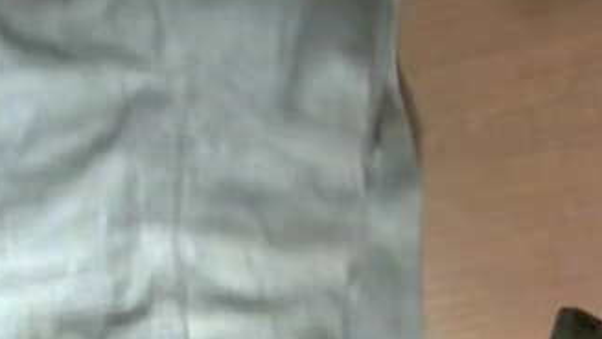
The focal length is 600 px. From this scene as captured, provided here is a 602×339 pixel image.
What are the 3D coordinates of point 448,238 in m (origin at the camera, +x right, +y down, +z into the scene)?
(0.041, 0.019, 0.174)

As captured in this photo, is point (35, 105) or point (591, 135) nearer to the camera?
point (35, 105)

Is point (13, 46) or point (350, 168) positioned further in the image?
point (350, 168)

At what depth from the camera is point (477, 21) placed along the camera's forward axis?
14.6 cm

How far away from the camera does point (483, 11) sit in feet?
0.478

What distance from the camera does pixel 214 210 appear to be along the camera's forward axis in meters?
0.162

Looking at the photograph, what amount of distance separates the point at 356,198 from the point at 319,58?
0.134ft

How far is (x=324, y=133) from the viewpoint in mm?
155

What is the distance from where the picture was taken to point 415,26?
5.72 inches

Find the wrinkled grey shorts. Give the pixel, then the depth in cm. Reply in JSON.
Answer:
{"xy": [35, 128], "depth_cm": 14.5}

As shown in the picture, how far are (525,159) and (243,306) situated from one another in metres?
0.089

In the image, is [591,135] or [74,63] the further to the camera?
[591,135]

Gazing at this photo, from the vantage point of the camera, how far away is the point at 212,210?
0.530 feet

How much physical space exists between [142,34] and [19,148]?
0.146 feet

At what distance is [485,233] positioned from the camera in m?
0.174

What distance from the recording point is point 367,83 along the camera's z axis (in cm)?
15.0

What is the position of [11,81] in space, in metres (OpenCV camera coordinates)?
(-0.071, -0.021, 0.139)

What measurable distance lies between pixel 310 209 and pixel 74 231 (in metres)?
0.065
